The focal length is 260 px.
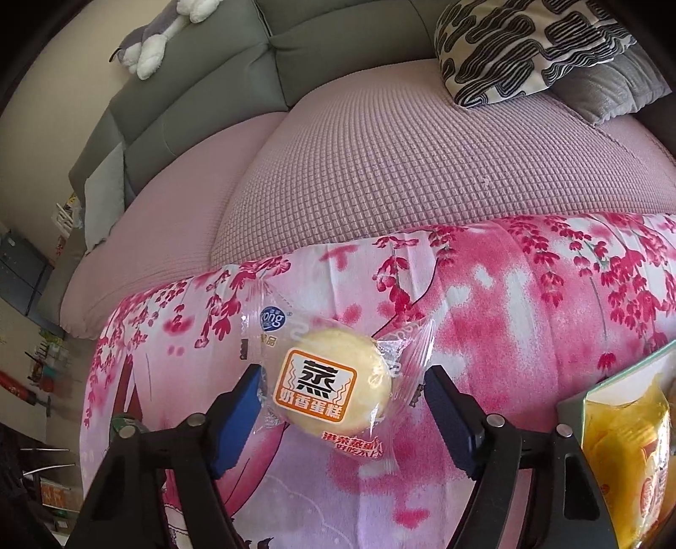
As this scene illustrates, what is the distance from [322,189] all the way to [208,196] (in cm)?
27.7

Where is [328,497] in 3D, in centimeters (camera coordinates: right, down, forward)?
(-0.8, 10.8, 11.0)

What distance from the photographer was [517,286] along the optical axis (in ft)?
0.403

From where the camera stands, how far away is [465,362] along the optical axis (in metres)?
0.119

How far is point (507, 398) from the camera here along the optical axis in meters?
0.103

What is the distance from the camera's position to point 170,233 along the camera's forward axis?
36.8cm

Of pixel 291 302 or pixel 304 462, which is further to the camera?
pixel 291 302

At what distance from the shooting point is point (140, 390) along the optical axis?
189 millimetres

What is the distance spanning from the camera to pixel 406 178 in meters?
0.197

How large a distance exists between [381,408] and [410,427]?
28 mm

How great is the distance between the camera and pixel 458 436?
71 mm

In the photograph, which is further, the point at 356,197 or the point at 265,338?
the point at 356,197

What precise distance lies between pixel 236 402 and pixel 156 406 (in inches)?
6.66

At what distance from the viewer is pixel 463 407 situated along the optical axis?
3.01 inches

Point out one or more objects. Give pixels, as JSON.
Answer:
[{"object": "plush toy", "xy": [156, 38]}, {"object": "clear wrapper", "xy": [333, 382]}]

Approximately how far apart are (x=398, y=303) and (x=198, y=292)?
19.4 cm

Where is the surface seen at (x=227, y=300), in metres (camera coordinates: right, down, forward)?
(-0.097, 0.002, 0.202)

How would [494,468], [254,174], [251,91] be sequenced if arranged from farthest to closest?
[251,91]
[254,174]
[494,468]
